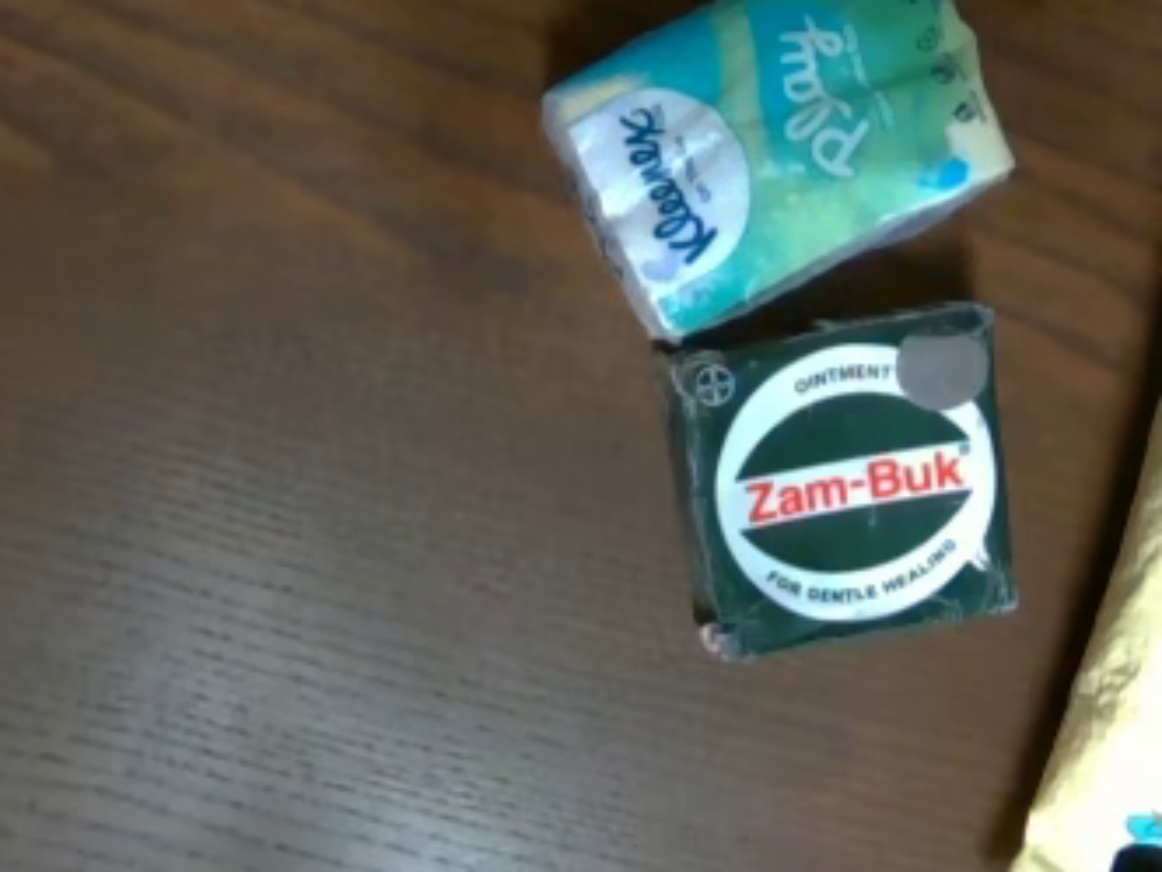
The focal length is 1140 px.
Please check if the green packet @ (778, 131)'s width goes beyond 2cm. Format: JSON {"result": true}
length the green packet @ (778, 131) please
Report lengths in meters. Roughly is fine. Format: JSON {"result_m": 0.08}
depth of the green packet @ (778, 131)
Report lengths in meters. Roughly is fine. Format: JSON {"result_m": 0.20}
